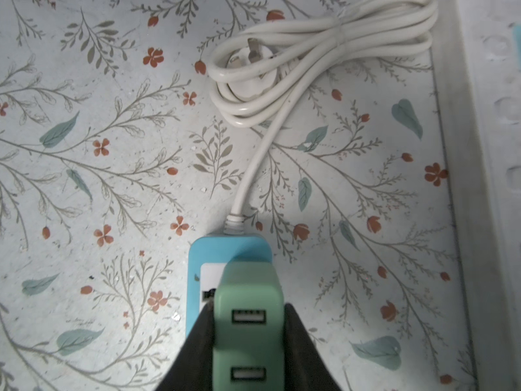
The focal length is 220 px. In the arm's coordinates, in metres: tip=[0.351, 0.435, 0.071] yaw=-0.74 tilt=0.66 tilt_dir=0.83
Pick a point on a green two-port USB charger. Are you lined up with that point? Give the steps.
Green two-port USB charger: pixel (248, 305)
Where the gripper would land if it went straight down: (247, 315)
Error right in the image ≈ 0.000 m
Error up in the image ≈ 0.008 m
Image right, in the arm's axes = (cos(yaw), sin(yaw)) = (cos(-0.74), sin(-0.74)) = (0.738, -0.674)
Image up, in the arm's axes = (-sin(yaw), cos(yaw)) = (0.674, 0.738)
Move = error right · image right + error up · image up = 0.000 · (0.738, -0.674) + 0.008 · (0.674, 0.738) = (0.005, 0.006) m
New position = tip + move = (0.351, 0.435) + (0.005, 0.006) = (0.356, 0.441) m
Distance to move = √(0.005² + 0.006²) = 0.008 m
Lined up (within 0.02 m)? 0.008 < 0.02, so yes
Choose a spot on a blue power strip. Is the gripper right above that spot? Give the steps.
Blue power strip: pixel (206, 250)
Where the gripper would land if it went straight down: (247, 315)
Error right in the image ≈ -0.024 m
Error up in the image ≈ 0.024 m
Image right, in the arm's axes = (cos(yaw), sin(yaw)) = (cos(-0.74), sin(-0.74)) = (0.738, -0.674)
Image up, in the arm's axes = (-sin(yaw), cos(yaw)) = (0.674, 0.738)
Move = error right · image right + error up · image up = -0.024 · (0.738, -0.674) + 0.024 · (0.674, 0.738) = (-0.002, 0.034) m
New position = tip + move = (0.351, 0.435) + (-0.002, 0.034) = (0.349, 0.469) m
Distance to move = √((-0.002)² + 0.034²) = 0.034 m
Lined up (within 0.02 m)? 0.034 ≥ 0.02, so no
